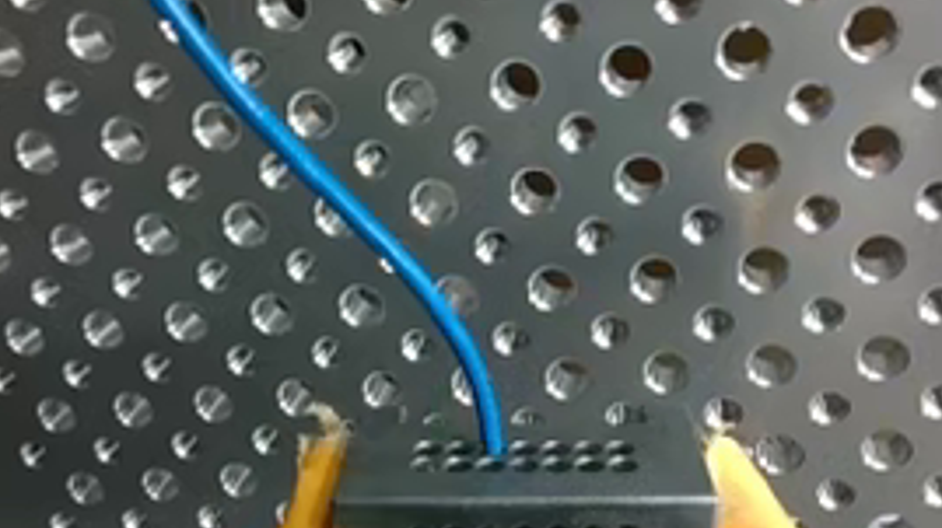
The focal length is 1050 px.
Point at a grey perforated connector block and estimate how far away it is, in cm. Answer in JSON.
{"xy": [576, 512], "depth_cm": 11.1}
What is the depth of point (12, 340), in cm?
23.7
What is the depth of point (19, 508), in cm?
25.8
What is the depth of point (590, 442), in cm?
12.1
